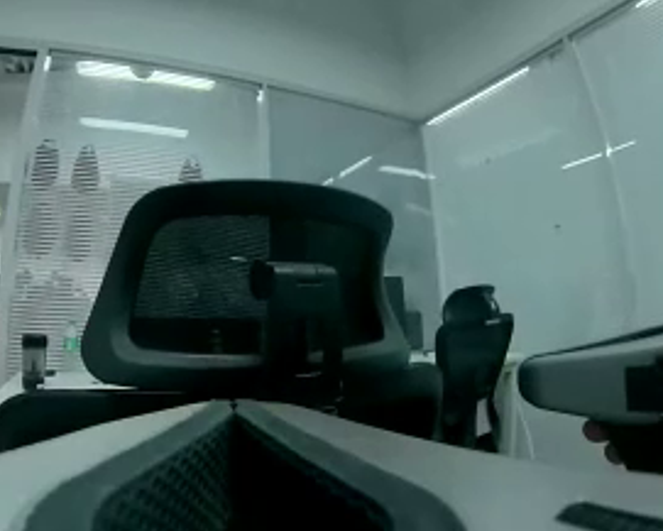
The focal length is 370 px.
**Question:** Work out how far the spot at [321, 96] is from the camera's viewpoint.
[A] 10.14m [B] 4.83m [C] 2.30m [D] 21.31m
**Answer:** [C]

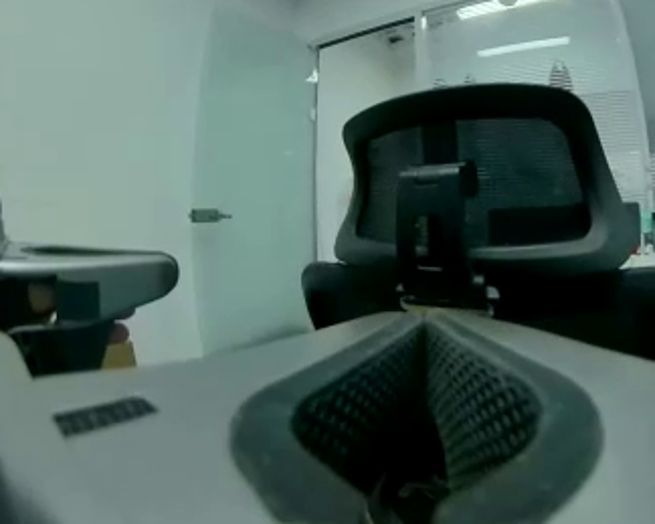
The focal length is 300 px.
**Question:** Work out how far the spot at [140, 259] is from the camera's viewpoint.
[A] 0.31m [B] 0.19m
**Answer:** [B]

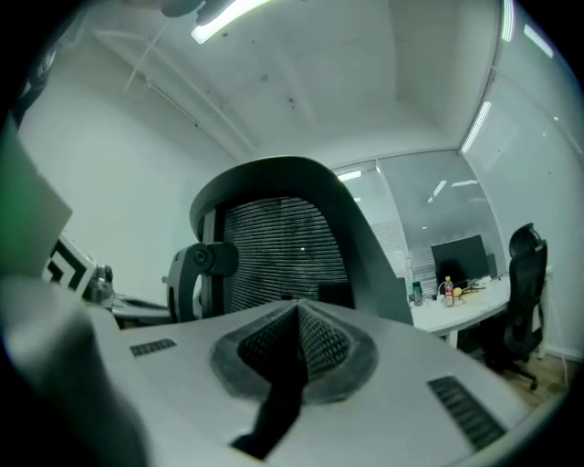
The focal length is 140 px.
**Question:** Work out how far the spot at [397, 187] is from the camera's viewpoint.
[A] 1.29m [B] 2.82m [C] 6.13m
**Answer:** [A]

